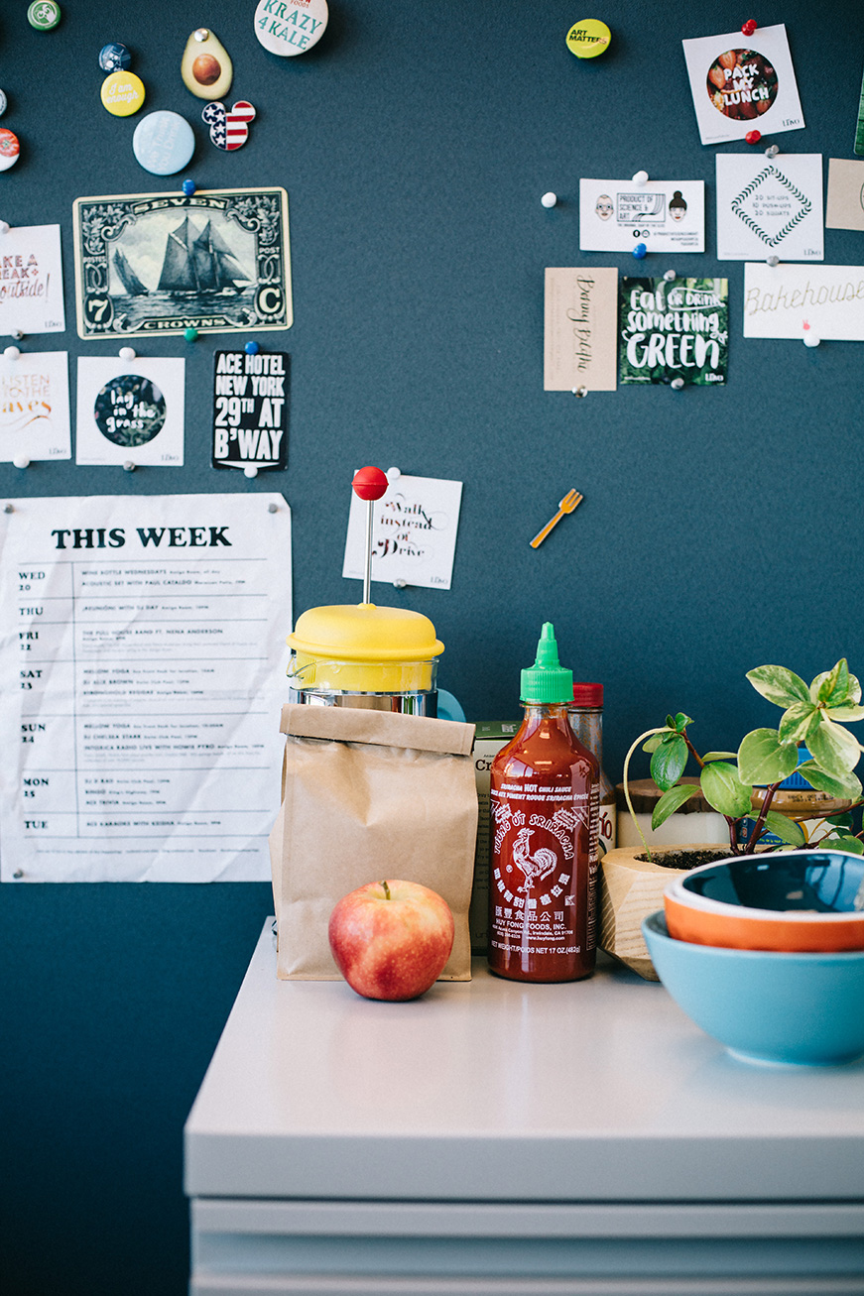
Where along the depth axis is the brown paper lunch bag, counting from the camera? Give it in inches. Number only.
=> 33.4
Where along the depth axis is the sriracha hot sauce bottle located at (544, 836), counting from the camera? Give it in inches. Number only.
=> 33.0
Where along the depth axis is the red apple, counting from the camera? Give it in inches. Number only.
=> 31.0
Where along the depth axis is the yellow plastic lid, counting from the camera? Give it in inches. Number only.
=> 35.0
Where along the depth axis is the wooden planter pot, counting from the camera? Give it in inches. Number only.
=> 33.0
Where along the depth axis is point (29, 169), counting from the camera? Give it in inches. Number only.
=> 40.4
how far away is point (845, 223) from the camera in this shot
Give it in inches. Number only.
=> 40.1
Is point (204, 1008) less than 20 in out from the lens? Answer yes or no.
=> no
